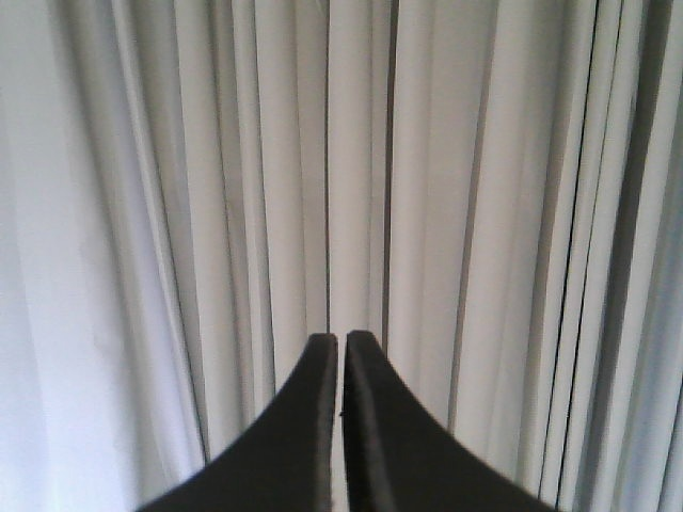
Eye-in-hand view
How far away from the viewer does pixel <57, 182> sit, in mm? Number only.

822

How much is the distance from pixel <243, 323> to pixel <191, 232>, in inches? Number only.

8.3

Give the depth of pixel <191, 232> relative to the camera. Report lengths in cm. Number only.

91.2

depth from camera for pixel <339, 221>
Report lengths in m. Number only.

0.900

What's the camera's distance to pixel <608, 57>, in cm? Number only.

81.3

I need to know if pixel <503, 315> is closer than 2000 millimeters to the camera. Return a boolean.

True

